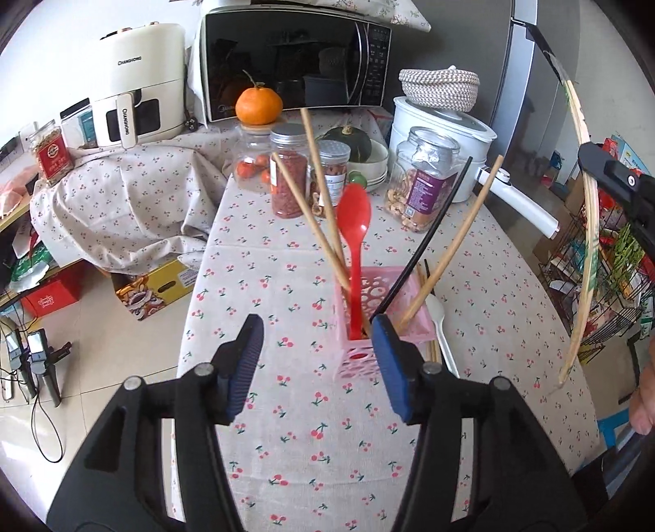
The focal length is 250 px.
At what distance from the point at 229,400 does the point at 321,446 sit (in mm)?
181

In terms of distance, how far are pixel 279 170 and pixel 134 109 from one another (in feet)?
1.081

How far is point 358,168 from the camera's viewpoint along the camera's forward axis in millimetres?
411

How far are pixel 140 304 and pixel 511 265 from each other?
0.854 metres

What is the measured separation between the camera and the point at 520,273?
35.6 cm

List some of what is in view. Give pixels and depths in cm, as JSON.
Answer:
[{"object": "microwave", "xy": [295, 61], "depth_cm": 41.0}, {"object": "red spoon", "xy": [353, 228], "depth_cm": 18.6}, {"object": "pink utensil basket", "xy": [381, 291], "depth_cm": 23.7}, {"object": "squash", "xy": [351, 138], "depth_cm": 42.6}, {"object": "long handle", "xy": [520, 196], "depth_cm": 35.5}, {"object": "white spoon", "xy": [442, 332], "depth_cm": 28.1}]

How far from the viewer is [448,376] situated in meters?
0.071

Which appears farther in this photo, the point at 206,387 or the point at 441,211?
the point at 441,211

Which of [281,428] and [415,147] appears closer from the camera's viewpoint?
[281,428]

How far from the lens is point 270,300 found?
0.997 ft

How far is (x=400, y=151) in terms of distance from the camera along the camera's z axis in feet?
1.192

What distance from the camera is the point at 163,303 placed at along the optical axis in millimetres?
597

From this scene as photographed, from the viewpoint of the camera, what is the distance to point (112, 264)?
457 mm

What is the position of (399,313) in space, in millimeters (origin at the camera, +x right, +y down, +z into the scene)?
(79, 54, 227)

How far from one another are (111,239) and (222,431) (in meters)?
0.504

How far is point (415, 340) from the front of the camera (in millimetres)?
169

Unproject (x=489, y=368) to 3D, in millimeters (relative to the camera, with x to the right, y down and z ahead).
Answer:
(220, 141, 240)

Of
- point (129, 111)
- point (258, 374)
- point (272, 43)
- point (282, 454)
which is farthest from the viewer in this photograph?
point (272, 43)
